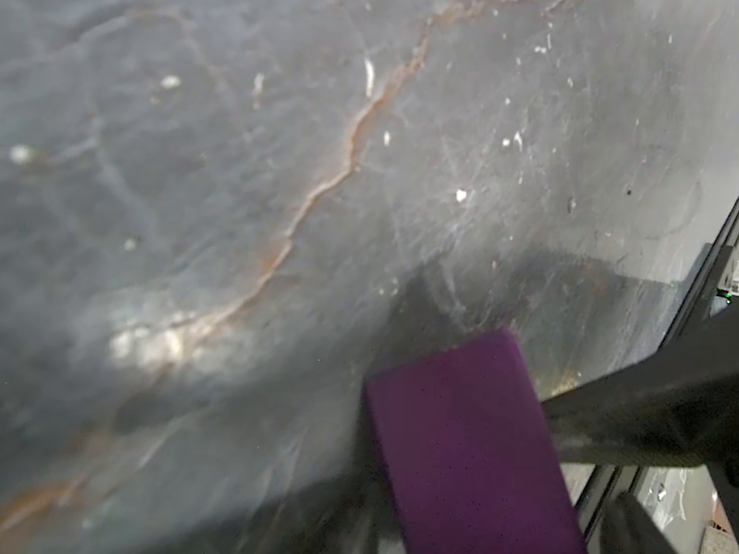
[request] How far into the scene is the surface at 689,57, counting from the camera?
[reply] 24.4 cm
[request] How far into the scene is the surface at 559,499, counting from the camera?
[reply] 8.8 cm
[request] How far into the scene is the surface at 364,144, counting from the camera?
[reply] 8.9 cm
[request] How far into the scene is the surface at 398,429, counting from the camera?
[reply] 9.4 cm
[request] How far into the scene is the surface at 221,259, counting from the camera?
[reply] 7.4 cm
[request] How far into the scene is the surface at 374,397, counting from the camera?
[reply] 9.6 cm
